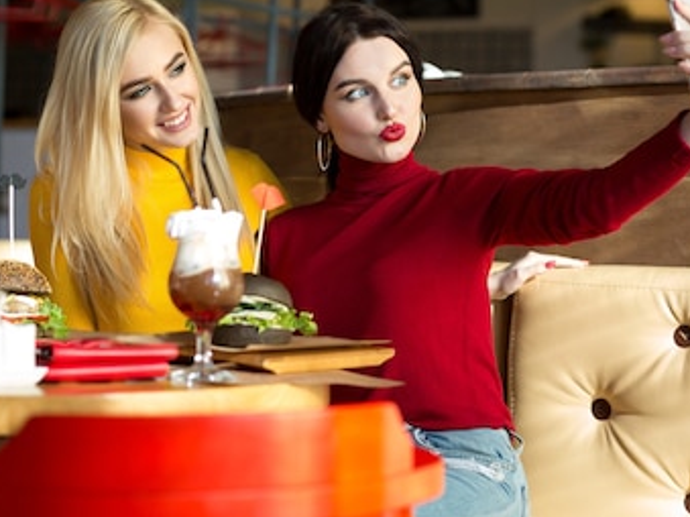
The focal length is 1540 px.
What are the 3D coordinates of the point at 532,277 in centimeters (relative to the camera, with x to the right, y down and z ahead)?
(30, 3, 247)

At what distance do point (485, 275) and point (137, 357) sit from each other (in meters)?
0.67

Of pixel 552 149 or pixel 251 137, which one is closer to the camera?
pixel 552 149

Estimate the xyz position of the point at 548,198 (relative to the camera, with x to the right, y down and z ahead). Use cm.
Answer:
(27, -8, 208)

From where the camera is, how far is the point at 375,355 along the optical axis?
73.4 inches

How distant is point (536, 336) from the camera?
2457 mm

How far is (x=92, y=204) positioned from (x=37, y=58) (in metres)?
8.97

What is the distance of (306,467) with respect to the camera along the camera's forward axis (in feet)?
3.86

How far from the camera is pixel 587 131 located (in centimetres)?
268

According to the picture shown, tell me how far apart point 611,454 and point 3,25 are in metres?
3.25

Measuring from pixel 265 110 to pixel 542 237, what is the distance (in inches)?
46.9

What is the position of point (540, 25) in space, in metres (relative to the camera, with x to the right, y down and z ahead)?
(1.39, -1.66, 10.91)

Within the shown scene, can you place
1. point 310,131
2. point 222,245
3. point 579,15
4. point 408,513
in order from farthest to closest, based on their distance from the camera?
point 579,15
point 310,131
point 222,245
point 408,513

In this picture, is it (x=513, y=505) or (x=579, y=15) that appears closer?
(x=513, y=505)

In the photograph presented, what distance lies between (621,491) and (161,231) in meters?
0.84

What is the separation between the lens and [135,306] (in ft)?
7.89

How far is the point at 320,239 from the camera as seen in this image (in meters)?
2.28

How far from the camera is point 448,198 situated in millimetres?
2207

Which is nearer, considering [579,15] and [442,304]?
[442,304]

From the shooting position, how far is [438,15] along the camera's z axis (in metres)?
11.1

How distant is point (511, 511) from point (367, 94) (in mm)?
641

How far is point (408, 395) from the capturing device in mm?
2077

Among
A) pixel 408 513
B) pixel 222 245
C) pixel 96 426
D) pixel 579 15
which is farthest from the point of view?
pixel 579 15
